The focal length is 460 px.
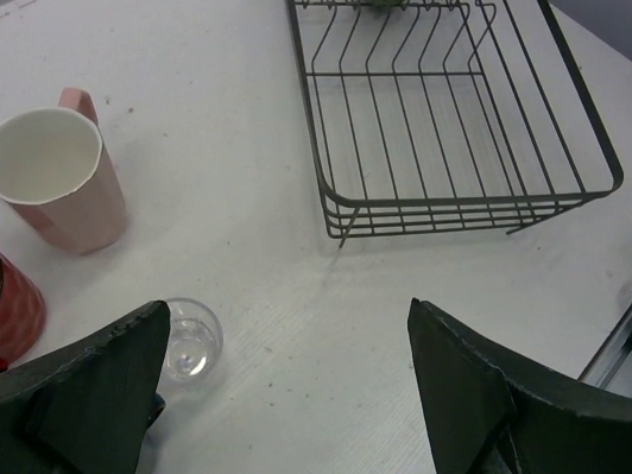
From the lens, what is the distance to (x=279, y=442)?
361 mm

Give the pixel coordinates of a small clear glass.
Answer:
(187, 339)

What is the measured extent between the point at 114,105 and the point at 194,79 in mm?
88

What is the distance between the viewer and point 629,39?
63.6 centimetres

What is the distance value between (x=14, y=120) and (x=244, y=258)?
0.672 ft

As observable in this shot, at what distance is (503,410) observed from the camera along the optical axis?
3.25 inches

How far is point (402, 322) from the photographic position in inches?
16.45

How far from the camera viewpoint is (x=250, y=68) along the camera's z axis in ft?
1.710

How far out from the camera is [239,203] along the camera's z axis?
1.467ft

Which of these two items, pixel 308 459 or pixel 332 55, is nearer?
pixel 308 459

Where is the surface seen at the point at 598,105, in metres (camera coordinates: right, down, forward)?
(0.344, -0.161, 0.570)

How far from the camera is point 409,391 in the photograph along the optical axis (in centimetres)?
39.2

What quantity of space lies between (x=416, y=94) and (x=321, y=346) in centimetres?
30.9

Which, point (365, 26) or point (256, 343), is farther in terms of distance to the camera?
point (365, 26)

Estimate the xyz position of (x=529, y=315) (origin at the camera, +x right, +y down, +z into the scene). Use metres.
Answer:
(0.202, 0.075, 0.437)

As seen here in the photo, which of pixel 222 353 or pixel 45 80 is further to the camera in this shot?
pixel 45 80

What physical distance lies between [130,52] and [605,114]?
1.831ft

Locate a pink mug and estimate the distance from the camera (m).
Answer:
(48, 182), 0.361 m

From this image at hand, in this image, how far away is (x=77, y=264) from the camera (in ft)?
1.315
